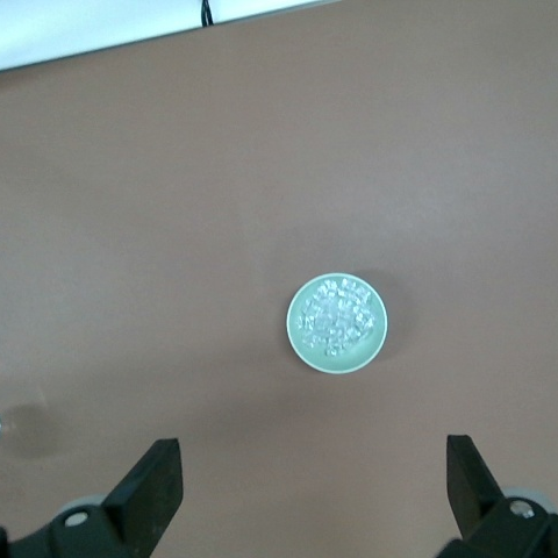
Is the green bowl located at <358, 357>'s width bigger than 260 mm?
nope
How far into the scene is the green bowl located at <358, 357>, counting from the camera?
about 621 mm
